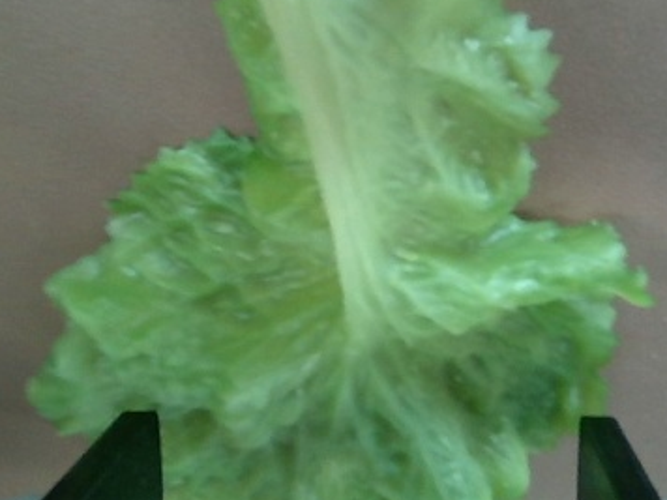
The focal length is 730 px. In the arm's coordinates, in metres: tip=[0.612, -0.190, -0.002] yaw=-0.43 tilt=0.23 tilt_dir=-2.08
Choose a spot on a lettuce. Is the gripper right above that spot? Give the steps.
Lettuce: at (355, 343)
Spot straight below the gripper: (376, 433)
Error right in the image ~ -0.001 m
Error up in the image ~ 0.036 m
Image right, in the arm's axes = (cos(yaw), sin(yaw)) = (cos(-0.43), sin(-0.43)) = (0.909, -0.417)
Image up, in the arm's axes = (-sin(yaw), cos(yaw)) = (0.417, 0.909)
Move = error right * image right + error up * image up = -0.001 * (0.909, -0.417) + 0.036 * (0.417, 0.909) = (0.014, 0.033) m
Goal = tip + move = (0.612, -0.190) + (0.014, 0.033) = (0.626, -0.157) m
Length of the move = sqrt(0.014**2 + 0.033**2) = 0.036 m
Lined up (within 0.02 m)? 0.036 >= 0.02, so no
